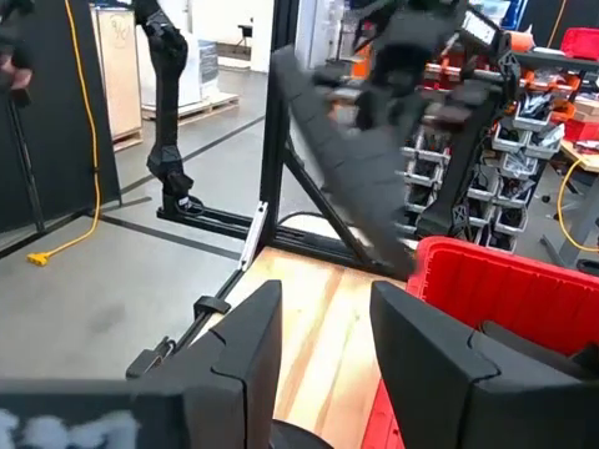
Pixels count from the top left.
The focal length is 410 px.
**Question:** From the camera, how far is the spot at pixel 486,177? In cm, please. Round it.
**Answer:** 220 cm.

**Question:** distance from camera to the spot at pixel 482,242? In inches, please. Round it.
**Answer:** 92 in.

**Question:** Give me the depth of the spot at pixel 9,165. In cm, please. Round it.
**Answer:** 202 cm.

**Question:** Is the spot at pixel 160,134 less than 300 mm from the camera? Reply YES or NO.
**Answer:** NO.

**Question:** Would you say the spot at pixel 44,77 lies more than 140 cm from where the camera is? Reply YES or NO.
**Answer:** YES.

